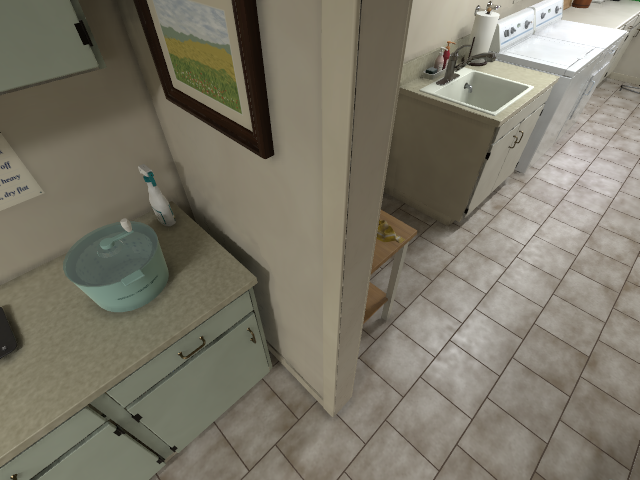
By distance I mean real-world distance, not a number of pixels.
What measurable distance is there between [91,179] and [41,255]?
343mm

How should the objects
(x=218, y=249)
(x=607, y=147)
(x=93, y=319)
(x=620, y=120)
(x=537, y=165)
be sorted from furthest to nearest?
(x=620, y=120)
(x=607, y=147)
(x=537, y=165)
(x=218, y=249)
(x=93, y=319)

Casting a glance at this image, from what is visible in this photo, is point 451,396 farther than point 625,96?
No

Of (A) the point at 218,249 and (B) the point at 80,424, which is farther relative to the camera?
(A) the point at 218,249

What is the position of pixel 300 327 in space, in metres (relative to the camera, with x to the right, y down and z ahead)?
(-0.080, 0.359, 1.407)

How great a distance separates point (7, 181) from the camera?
1.095 metres

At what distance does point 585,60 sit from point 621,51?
2568 mm

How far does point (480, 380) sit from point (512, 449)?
1.083 feet

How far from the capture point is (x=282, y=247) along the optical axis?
3.678 ft

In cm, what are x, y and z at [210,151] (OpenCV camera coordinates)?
(-36.3, -29.4, 113.9)

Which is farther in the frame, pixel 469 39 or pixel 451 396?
pixel 469 39

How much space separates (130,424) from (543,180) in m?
3.509

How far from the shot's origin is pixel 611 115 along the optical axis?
3.984 meters

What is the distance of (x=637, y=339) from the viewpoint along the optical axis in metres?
2.016

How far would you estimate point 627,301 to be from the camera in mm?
2200

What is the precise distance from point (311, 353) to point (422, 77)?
2.087 metres

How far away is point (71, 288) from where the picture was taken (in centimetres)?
122.1

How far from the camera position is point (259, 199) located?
105.8cm

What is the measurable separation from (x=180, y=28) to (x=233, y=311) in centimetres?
89.6

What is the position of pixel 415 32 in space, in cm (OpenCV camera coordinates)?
(61.9, -134.4, 222.4)

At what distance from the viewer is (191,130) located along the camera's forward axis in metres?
1.162

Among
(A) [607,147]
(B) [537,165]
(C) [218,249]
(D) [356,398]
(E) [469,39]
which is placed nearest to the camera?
(C) [218,249]

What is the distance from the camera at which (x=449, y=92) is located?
242.8 centimetres
